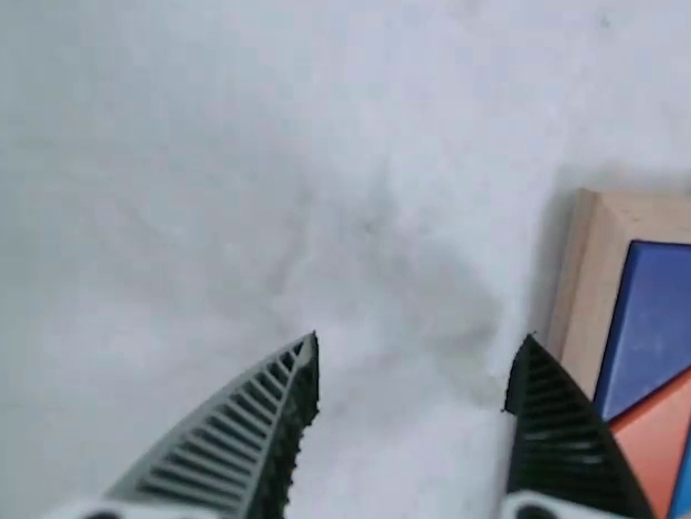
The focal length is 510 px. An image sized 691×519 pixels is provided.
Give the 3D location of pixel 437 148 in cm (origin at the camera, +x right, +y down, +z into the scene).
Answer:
(2.0, -2.4, 10.9)

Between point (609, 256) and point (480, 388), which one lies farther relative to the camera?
point (480, 388)

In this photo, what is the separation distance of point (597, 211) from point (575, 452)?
48mm

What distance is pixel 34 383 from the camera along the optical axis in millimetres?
129

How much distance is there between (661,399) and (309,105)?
100 mm

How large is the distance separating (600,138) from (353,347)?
0.072 meters

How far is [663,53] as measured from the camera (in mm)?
105

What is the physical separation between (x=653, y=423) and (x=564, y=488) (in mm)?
48

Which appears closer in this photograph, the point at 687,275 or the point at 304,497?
the point at 687,275

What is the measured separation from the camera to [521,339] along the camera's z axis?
126mm

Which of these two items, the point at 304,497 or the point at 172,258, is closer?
the point at 172,258

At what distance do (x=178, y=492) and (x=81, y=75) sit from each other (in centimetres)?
8.5

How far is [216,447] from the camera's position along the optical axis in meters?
0.090

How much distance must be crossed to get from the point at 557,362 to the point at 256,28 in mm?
93

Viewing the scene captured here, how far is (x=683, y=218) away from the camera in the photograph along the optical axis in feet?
0.352

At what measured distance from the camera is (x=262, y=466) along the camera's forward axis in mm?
87

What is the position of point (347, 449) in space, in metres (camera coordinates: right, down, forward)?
(0.000, 0.051, 0.136)

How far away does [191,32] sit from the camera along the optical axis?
0.102 m

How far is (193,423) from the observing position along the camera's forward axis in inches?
3.73

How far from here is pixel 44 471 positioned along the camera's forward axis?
13.8cm

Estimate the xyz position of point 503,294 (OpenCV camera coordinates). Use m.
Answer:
(0.037, 0.008, 0.121)
